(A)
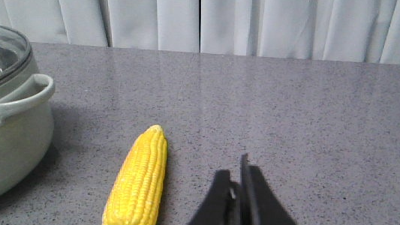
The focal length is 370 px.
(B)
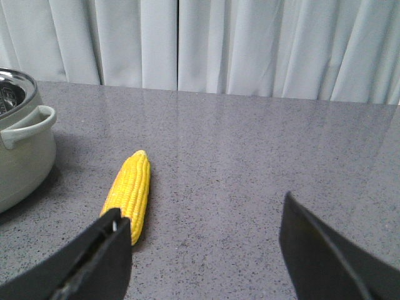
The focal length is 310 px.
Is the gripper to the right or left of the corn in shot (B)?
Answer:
right
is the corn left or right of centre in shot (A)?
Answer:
left
